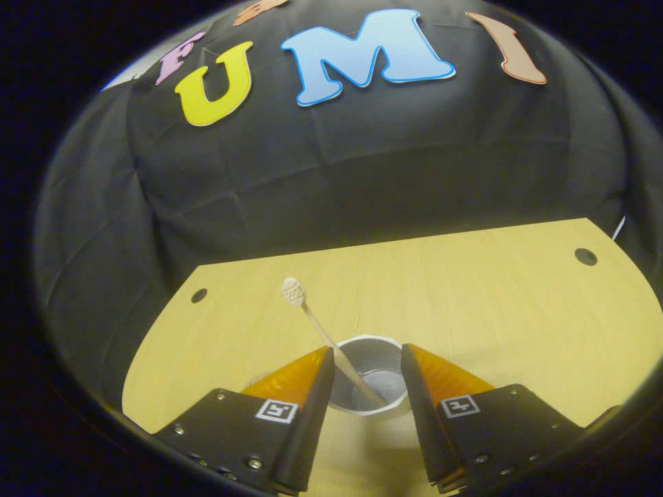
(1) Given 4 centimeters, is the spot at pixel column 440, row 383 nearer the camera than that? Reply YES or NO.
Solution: NO
